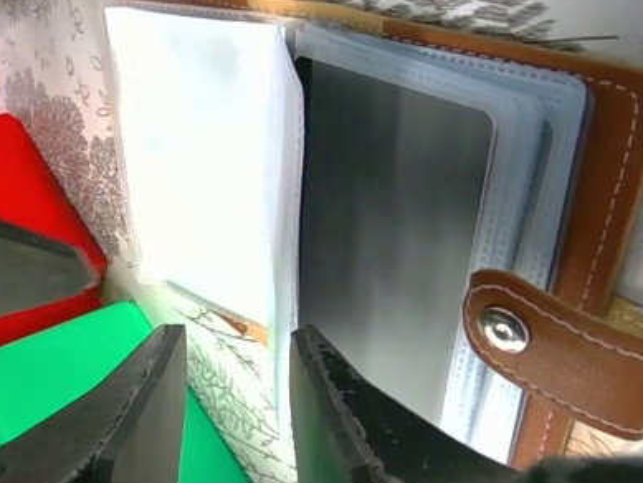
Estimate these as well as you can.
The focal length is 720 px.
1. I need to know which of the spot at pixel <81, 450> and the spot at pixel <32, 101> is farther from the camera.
The spot at pixel <32, 101>
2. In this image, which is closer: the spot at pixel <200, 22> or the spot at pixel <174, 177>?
The spot at pixel <200, 22>
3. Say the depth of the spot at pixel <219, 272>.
22.6 centimetres
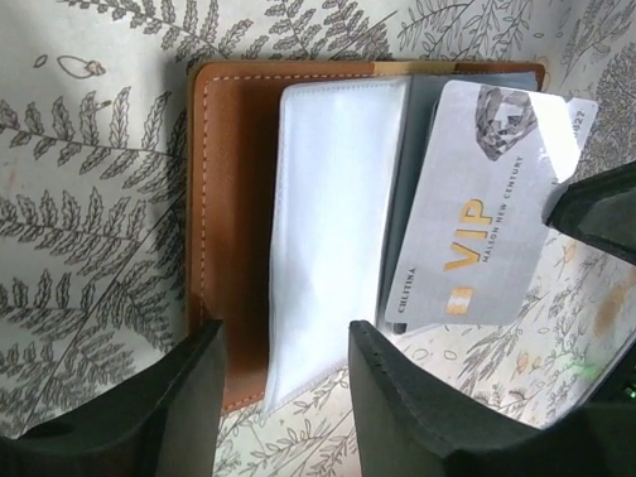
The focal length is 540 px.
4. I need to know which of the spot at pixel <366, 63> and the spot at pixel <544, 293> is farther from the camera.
The spot at pixel <544, 293>
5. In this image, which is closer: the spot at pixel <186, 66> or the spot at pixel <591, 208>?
The spot at pixel <186, 66>
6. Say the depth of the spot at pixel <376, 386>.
9.5 centimetres
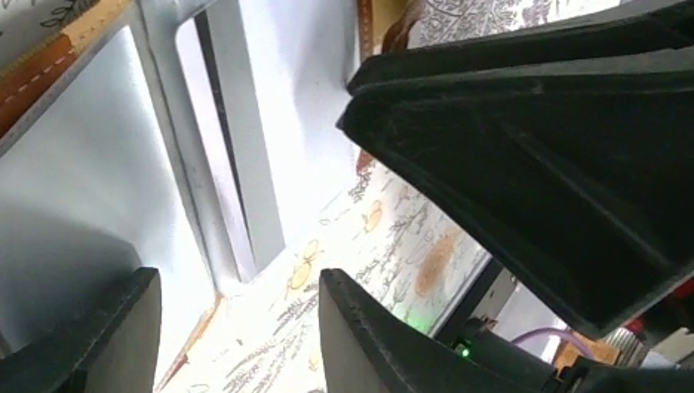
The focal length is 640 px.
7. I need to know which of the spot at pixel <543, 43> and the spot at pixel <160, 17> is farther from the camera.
The spot at pixel <543, 43>
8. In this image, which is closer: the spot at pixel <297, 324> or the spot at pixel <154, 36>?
The spot at pixel <154, 36>
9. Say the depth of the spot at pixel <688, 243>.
14.7 centimetres
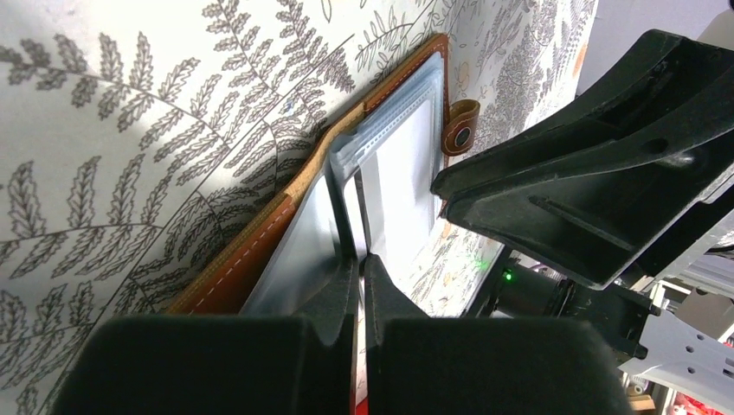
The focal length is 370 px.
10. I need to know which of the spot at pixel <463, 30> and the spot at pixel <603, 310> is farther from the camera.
The spot at pixel <603, 310>
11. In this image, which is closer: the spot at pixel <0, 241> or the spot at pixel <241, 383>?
The spot at pixel <241, 383>
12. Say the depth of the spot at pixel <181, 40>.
7.5 centimetres
